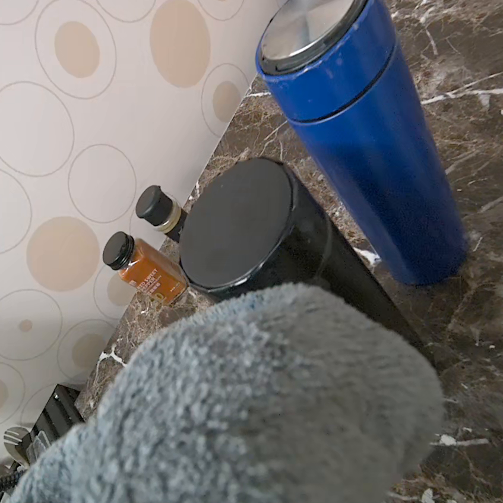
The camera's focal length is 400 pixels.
[request] will need to grip the small amber bottle at pixel (149, 271), how wide is it
[centimeters]
[reply] 5
[request] What is the maximum extent of the small amber bottle at pixel (149, 271)? [centimeters]
[reply] 11
[request] how far apart the lid at pixel (240, 211) and the small amber bottle at pixel (149, 271)
[centimeters]
[reply] 33
